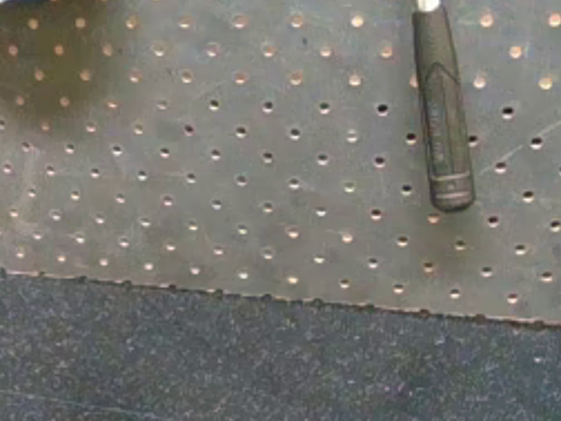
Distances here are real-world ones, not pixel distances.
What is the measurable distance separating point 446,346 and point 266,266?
0.310 feet

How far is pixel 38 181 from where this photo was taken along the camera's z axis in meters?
0.38

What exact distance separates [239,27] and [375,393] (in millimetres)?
174

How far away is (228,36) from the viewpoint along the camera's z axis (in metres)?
0.34

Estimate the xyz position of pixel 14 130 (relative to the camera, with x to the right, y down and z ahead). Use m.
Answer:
(-0.142, -0.043, 0.373)

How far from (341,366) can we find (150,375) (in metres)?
0.09

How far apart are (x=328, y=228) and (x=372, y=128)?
0.181 ft

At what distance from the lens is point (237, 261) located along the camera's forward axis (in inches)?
15.12

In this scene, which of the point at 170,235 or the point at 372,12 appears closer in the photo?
the point at 372,12

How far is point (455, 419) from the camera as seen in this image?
31.8 cm

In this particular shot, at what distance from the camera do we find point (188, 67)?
346 millimetres

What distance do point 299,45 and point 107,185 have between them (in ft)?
0.41

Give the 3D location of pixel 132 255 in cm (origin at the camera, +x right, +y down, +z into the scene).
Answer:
(-8.2, 2.4, 39.3)

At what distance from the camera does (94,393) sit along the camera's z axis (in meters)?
0.33

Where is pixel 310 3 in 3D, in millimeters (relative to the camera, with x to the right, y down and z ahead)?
(12, -91, 327)

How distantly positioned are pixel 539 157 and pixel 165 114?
0.559 feet

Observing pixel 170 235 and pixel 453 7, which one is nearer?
pixel 453 7

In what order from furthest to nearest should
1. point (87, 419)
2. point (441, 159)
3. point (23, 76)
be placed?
point (23, 76)
point (441, 159)
point (87, 419)

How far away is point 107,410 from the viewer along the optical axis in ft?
1.04

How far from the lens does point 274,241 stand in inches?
14.82

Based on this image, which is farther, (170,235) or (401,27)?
(170,235)

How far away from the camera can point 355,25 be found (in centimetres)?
32.9

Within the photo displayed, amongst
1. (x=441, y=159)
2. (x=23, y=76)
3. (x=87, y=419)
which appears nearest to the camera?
(x=87, y=419)
